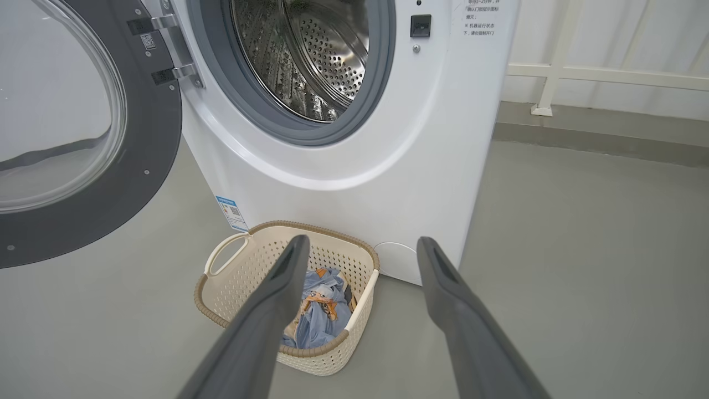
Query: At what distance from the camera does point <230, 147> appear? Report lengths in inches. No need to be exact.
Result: 20 in
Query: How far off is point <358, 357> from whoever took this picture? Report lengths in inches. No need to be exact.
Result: 18 in
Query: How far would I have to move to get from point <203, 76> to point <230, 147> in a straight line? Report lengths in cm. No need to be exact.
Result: 12 cm
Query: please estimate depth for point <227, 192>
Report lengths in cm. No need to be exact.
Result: 62 cm
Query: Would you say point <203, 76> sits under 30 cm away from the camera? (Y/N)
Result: N
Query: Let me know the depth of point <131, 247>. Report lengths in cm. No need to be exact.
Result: 72 cm
